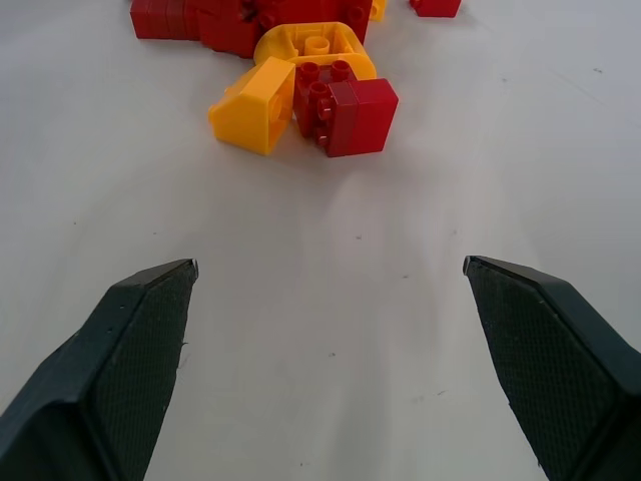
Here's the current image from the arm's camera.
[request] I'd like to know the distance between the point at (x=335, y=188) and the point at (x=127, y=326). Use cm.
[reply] approximately 12.3 cm
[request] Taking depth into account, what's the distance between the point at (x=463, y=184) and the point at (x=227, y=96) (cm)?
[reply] approximately 11.4 cm
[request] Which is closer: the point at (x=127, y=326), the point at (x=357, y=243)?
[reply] the point at (x=127, y=326)
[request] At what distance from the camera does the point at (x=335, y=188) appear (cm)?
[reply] approximately 17.6 cm
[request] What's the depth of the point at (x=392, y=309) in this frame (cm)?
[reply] approximately 14.5 cm
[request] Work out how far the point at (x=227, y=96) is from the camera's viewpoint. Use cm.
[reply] approximately 17.3 cm
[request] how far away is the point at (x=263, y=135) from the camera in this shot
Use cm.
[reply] approximately 17.6 cm
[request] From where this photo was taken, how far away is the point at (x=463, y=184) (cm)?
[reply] approximately 18.4 cm
